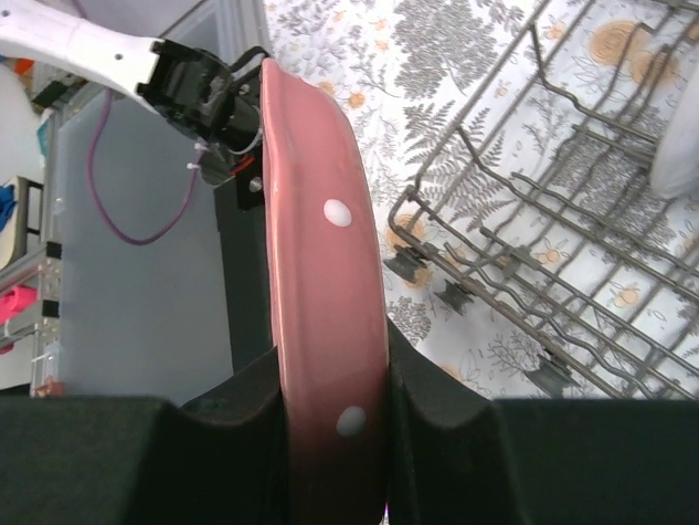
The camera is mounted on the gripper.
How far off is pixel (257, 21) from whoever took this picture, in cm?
60.9
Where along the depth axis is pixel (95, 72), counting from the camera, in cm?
43.5
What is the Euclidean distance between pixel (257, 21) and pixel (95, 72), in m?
0.261
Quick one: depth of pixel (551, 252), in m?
0.347
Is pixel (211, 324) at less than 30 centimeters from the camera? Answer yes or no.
no
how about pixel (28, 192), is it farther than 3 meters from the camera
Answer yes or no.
no
